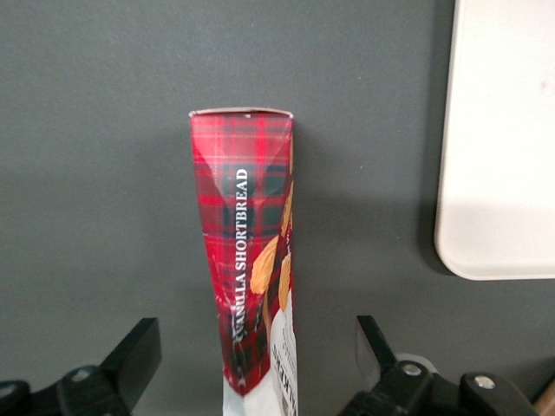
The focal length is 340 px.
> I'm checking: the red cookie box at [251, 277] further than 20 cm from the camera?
no
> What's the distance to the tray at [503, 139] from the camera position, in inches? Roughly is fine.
~9 in
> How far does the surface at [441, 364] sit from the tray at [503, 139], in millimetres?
~180 mm
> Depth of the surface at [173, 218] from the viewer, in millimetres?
~239 mm
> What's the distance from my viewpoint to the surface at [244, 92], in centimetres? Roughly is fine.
~22 cm
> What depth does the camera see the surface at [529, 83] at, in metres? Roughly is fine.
~0.22 m
